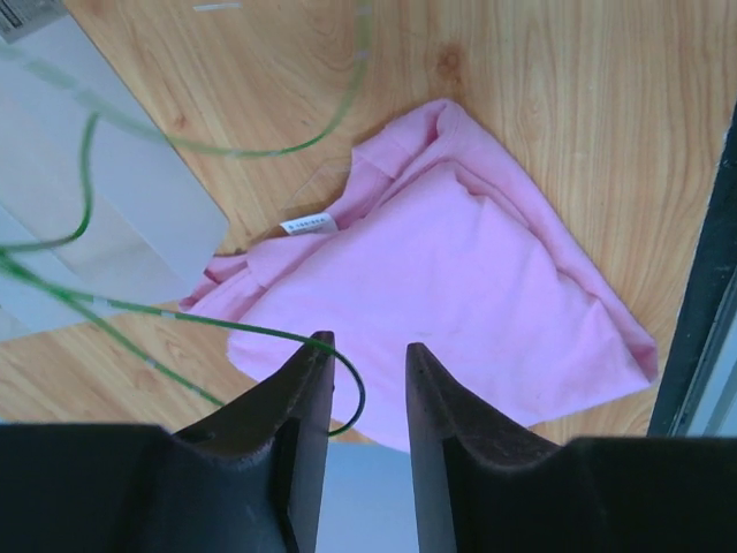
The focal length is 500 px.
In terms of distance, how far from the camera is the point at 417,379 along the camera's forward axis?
0.11 metres

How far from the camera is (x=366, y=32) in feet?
0.70

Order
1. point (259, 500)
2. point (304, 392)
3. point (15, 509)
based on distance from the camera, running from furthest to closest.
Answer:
point (304, 392) → point (259, 500) → point (15, 509)

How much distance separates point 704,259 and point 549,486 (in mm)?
285

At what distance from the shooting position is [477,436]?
0.07 meters

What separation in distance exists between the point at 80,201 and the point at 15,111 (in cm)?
6.0

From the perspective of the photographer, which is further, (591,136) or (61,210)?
(61,210)

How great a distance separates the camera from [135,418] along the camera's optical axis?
20.98 inches

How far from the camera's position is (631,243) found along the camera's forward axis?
0.27 meters

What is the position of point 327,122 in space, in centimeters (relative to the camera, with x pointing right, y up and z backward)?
(-2.0, 7.6, -24.7)

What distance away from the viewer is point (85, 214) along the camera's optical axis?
321 millimetres

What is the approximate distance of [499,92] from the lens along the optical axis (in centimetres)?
22.1

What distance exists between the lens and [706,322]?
29.7 cm

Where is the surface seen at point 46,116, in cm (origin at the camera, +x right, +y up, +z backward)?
(-13.7, 6.8, -21.0)

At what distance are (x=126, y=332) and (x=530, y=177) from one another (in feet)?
1.13

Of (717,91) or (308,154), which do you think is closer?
(717,91)

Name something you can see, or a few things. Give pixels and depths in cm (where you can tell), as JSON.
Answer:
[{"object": "pink cloth", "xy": [450, 277], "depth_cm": 27.2}, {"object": "thin green cable", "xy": [219, 326]}]

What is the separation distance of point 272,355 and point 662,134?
25.9cm
